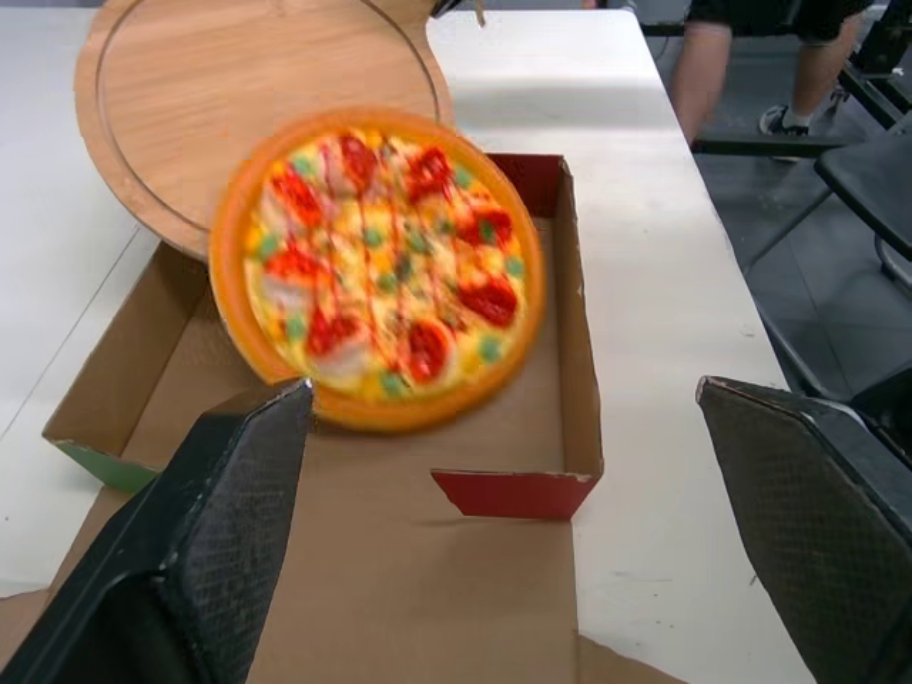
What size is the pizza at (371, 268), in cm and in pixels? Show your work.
Real span ≈ 14.5 cm
Edge pixels: (244, 287), (538, 245)
Span in the image = √((538 - 244)² + (287 - 245)²) = 297 px
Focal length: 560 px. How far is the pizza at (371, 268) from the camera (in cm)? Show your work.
Depth = focal length · real span / span in the image = 560 · 14.5 / 297 = 27.3 cm
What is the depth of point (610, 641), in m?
0.211
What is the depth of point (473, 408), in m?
0.274
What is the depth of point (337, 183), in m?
0.274
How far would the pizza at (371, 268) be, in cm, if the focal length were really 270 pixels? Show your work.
Depth = focal length · real span / span in the image = 270 · 14.5 / 297 = 13.2 cm
